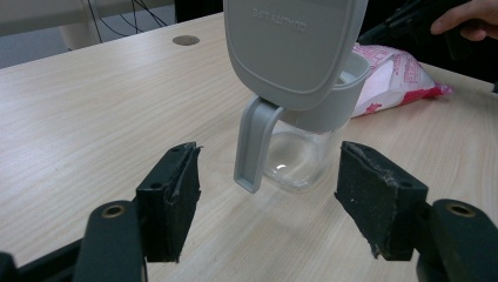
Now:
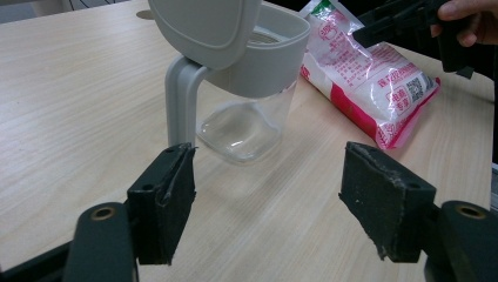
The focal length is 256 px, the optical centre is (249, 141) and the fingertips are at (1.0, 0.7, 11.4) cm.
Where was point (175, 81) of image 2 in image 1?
[249, 120]
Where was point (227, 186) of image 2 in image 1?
[287, 214]
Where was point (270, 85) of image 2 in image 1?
[336, 121]
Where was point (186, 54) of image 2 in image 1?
[261, 95]
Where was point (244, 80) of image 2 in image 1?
[314, 117]
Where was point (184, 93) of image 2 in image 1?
[261, 132]
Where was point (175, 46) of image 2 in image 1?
[250, 87]
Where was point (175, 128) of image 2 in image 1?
[242, 163]
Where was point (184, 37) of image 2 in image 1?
[264, 81]
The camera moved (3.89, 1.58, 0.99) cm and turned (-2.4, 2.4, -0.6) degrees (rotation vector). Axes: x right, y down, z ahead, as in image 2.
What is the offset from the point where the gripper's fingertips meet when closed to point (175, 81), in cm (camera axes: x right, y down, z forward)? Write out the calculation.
In image 1: (249, 120)
Lens distortion: small
With the camera's turn undone = (249, 120) rotated by (2.4, -2.4, 0.6) degrees = (239, 109)
Disparity in x = 239 − 175 = 64 px
Pixels from centre = 239 − 249 = -10 px
Depth = (focal length × move right − pixels from centre × move ahead) ÷ disparity = (256 × 3.89 − (-10) × 0.99) ÷ 64 = (995.84 − (-9.9)) ÷ 64 = 1005.74 ÷ 64 = 15.7 cm
Right of the camera = (x − centre x) × depth ÷ focal length = (175 − 249) × 15.7 ÷ 256 = -4.5 cm
Down from the camera = (y − centre y) × depth ÷ focal length = (81 − 141) × 15.7 ÷ 256 = -3.7 cm
From the fingertips = (right, down, depth) − fingertips = (-4.5, -3.7, 15.7) − (1.0, 0.7, 11.4) = (-5.5, -4.4, 4.3) cm
If I closed now, would that point be between the fingertips? no
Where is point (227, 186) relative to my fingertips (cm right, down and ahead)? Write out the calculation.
In image 1: (287, 214)
Lens distortion: small
With the camera's turn undone = (287, 214) rotated by (2.4, -2.4, 0.6) degrees = (275, 203)
Disparity in x = 275 − 227 = 48 px
Pixels from centre = 275 − 249 = 26 px
Depth = (focal length × move right − pixels from centre × move ahead) ÷ disparity = (256 × 3.89 − 26 × 0.99) ÷ 48 = (995.84 − 25.74) ÷ 48 = 970.1 ÷ 48 = 20.2 cm
Right of the camera = (x − centre x) × depth ÷ focal length = (227 − 249) × 20.2 ÷ 256 = -1.7 cm
Down from the camera = (y − centre y) × depth ÷ focal length = (186 − 141) × 20.2 ÷ 256 = 3.6 cm
From the fingertips = (right, down, depth) − fingertips = (-1.7, 3.6, 20.2) − (1.0, 0.7, 11.4) = (-2.7, 2.9, 8.8) cm
If I closed now, would that point be between the fingertips? no
